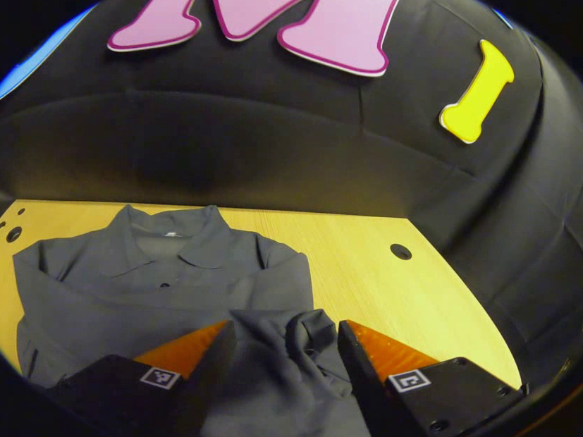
lens-to-garment near [149, 284] distance - 23.1 centimetres
point [139, 144] or the desk near [403, 298] nearer camera - Point [139, 144]
point [204, 278] depth from viewpoint - 26.3 centimetres
range to point [118, 111] - 19.8 centimetres
closest between point [271, 174] and point [277, 72] - Point [277, 72]
straight-line distance the garment near [149, 284] to the desk near [403, 298] - 37.7 centimetres
point [448, 91] camera depth - 25.2 centimetres
